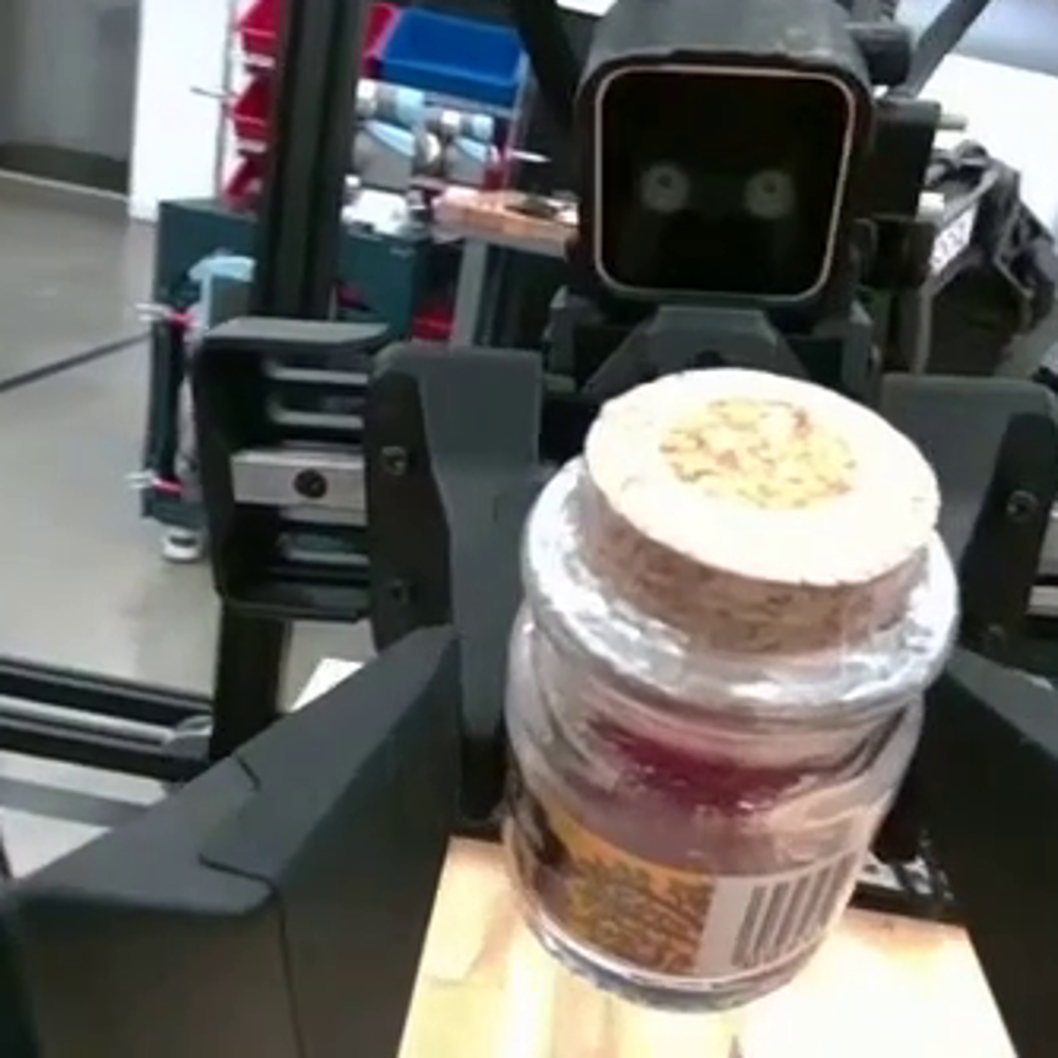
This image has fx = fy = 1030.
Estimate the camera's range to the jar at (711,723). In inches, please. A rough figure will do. 3 inches.
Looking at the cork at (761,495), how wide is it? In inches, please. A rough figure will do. I'd estimate 1 inch.
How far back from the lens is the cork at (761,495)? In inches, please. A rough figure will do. Estimated at 3 inches.
